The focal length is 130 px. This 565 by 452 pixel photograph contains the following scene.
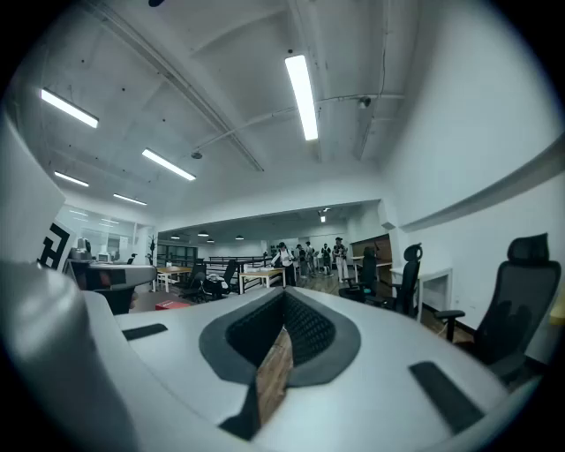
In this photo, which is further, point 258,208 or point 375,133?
point 258,208

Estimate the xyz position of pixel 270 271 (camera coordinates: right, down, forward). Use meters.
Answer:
(-0.370, 1.127, 3.147)

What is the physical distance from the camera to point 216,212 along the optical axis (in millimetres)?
3430

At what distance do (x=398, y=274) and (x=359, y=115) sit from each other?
8.491ft

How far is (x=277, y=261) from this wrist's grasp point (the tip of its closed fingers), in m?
3.980

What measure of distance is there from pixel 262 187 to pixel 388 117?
112.28 inches

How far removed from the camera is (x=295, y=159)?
301.2cm

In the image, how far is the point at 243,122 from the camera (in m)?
1.927

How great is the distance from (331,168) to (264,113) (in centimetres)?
177.3

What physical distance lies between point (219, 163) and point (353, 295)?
3989 mm

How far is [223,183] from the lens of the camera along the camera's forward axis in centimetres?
352.1

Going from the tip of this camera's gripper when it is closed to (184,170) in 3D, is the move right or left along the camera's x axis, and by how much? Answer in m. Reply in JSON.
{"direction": "left", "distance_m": 1.913}

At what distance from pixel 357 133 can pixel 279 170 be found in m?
1.894

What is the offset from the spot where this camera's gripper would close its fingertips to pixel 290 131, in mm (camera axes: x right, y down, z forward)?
(104, -1812, 2101)

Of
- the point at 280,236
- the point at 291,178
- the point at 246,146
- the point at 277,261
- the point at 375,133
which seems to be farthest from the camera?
the point at 280,236

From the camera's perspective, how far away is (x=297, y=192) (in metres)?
2.884

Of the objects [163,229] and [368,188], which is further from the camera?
[163,229]

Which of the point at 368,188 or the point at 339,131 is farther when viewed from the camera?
the point at 368,188

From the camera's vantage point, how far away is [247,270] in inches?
117.60

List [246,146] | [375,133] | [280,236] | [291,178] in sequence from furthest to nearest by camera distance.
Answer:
1. [280,236]
2. [291,178]
3. [246,146]
4. [375,133]

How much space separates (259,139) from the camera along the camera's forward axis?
236.5cm

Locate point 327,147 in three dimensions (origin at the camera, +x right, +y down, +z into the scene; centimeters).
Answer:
(88.7, -163.0, 250.3)

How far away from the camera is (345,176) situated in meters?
2.654

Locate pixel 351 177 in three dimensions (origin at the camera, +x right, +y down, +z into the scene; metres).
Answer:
(1.422, -1.024, 2.612)

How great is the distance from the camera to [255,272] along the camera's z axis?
10.042ft

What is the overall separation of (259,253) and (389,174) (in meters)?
4.684

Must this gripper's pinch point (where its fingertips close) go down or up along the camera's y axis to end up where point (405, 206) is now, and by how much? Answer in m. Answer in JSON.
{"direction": "up", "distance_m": 0.383}
